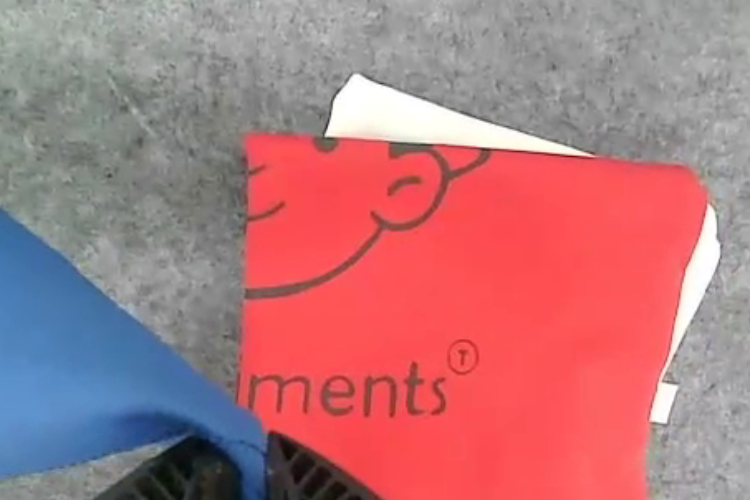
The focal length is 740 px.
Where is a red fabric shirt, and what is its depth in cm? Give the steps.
Location: (459, 310)
Edge pixels: (238, 380), (647, 415)
Apparent size = √((647 - 238)² + (415 - 380)²) = 410 px
True size ≈ 13.6 cm
Distance from the camera = focal length · true size / apparent size = 740 · 13.6 / 410 = 24.5 cm
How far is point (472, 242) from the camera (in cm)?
24.2
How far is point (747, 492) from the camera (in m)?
0.311
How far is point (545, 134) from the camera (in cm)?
27.4
